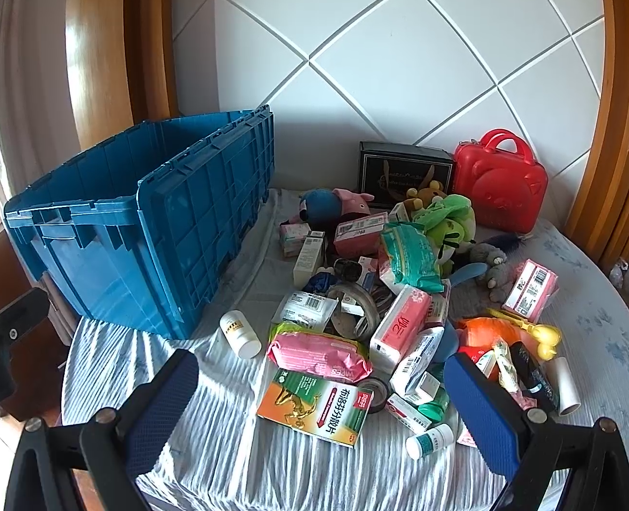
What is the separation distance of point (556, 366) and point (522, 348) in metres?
0.127

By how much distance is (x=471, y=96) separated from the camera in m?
0.743

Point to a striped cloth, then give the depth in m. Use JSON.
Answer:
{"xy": [295, 482], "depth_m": 0.296}

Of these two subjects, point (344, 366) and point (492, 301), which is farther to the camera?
point (492, 301)

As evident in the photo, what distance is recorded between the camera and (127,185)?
684 mm

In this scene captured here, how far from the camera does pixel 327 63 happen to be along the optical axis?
758 millimetres

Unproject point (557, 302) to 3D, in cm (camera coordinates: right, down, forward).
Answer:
(59.6, 10.8, 53.8)

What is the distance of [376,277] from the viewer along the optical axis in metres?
0.525

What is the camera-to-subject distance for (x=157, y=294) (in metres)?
0.401

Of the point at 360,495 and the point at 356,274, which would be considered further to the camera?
the point at 356,274

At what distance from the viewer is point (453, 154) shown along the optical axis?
33.90 inches

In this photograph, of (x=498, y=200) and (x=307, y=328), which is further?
(x=498, y=200)

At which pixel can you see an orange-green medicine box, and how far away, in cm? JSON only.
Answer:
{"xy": [314, 407], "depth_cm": 36.3}

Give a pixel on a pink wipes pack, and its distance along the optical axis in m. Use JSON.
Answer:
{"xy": [319, 352], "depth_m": 0.386}

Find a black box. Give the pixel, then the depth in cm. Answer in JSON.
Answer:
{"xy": [404, 173], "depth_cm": 80.4}

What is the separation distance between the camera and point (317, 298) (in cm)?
48.6

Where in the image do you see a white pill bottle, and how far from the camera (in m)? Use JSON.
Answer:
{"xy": [241, 335], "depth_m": 0.448}

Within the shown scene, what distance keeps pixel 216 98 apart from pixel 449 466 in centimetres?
110.1

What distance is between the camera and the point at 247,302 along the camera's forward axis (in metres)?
0.565

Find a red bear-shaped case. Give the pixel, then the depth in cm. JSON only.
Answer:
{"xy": [498, 183], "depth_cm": 69.8}

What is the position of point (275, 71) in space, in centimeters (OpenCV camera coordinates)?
(-12.0, -57.0, 78.5)

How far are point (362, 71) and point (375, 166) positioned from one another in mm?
306

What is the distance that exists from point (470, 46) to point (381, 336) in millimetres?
886
